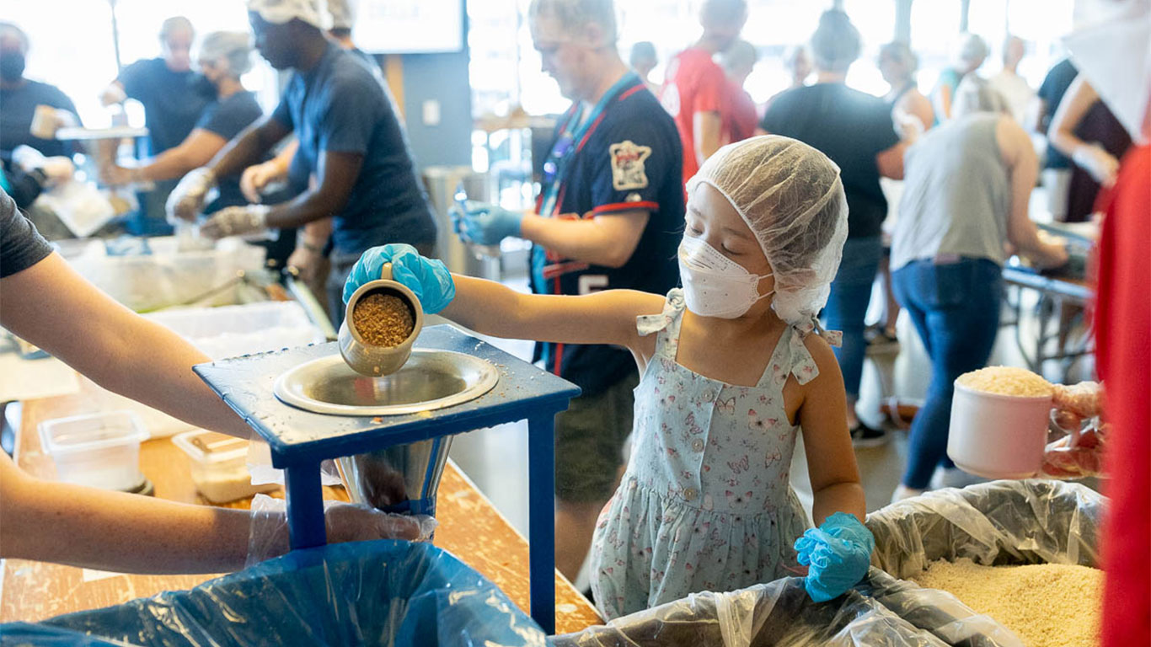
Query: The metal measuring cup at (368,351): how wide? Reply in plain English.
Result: That'd be about 3.0 in.
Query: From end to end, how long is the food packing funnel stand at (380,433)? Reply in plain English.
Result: Approximately 14.7 in.
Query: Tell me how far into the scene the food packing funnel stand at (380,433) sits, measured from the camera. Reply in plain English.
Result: Roughly 45.4 in.
